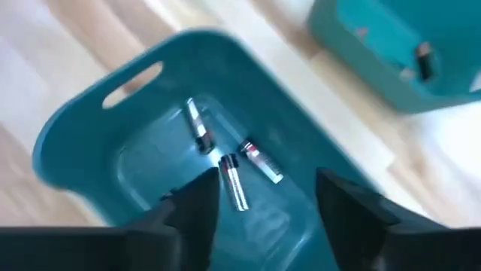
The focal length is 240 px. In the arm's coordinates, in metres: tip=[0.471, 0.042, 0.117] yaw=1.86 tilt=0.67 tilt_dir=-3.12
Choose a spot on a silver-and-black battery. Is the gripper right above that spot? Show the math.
Silver-and-black battery: pixel (229, 164)
Spot straight below the gripper: (228, 193)
Gap right in the image ≈ 0.000 m
Gap up in the image ≈ 0.025 m
Image right, in the arm's axes = (cos(yaw), sin(yaw)) = (cos(1.86), sin(1.86)) = (-0.285, 0.958)
Image up, in the arm's axes = (-sin(yaw), cos(yaw)) = (-0.958, -0.285)
Move = gap right * image right + gap up * image up = 0.000 * (-0.285, 0.958) + 0.025 * (-0.958, -0.285) = (-0.024, -0.007) m
Goal = tip + move = (0.471, 0.042) + (-0.024, -0.007) = (0.447, 0.035) m
Length of the move = sqrt((-0.024)^2 + (-0.007)^2) = 0.025 m
Lined up (within 0.02 m)? 0.025 >= 0.02, so no
